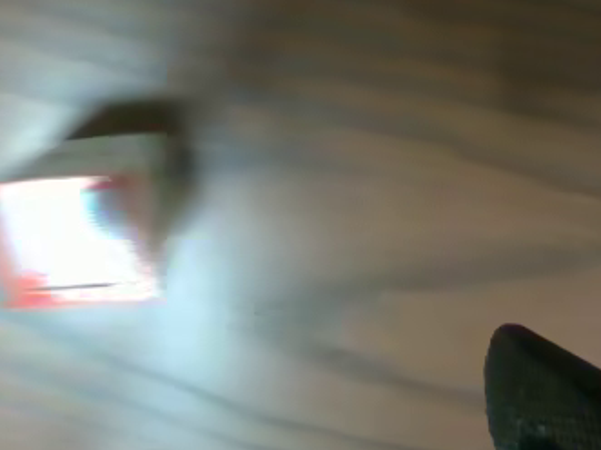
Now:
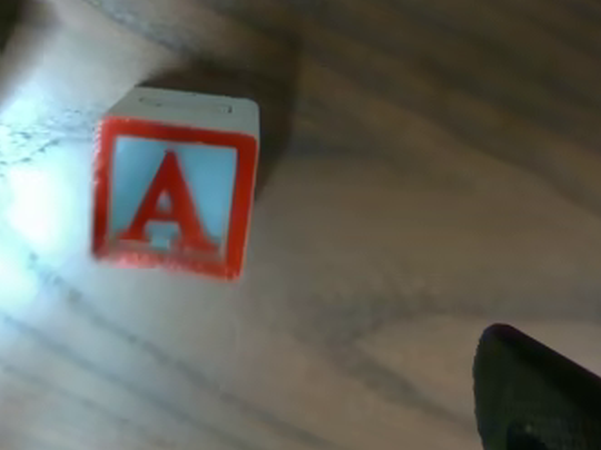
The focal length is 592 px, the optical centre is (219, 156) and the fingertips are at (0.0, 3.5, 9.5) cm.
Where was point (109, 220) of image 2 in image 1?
[13, 270]
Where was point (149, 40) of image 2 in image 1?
[63, 100]
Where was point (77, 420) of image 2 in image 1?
[60, 434]
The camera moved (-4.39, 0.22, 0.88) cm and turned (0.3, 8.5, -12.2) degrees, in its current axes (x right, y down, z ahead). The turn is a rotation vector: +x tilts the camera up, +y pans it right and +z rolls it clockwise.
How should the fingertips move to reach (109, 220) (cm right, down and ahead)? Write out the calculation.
Match in image 1: (13, 270)
Lens distortion: small
With the camera's turn undone = (13, 270) rotated by (-0.3, -8.5, 12.2) degrees = (-113, 222)
Disparity in x = -113 − 109 = -222 px
Pixels from centre = -113 − 219 = -332 px
Depth = (focal length × move right − pixels from centre × move ahead) / disparity = (592 × (-4.39) − (-332) × 0.88) / (-222) = (-2598.88 − (-292.16)) / (-222) = -2306.72 / (-222) = 10.4 cm
Right of the camera = (x − centre x) × depth / focal length = (109 − 219) × 10.4 / 592 = -1.9 cm
Down from the camera = (y − centre y) × depth / focal length = (220 − 156) × 10.4 / 592 = 1.1 cm
From the fingertips = (right, down, depth) − fingertips = (-1.9, 1.1, 10.4) − (0.0, 3.5, 9.5) = (-1.9, -2.4, 0.9) cm
Would closing now pinch that exact spot? no
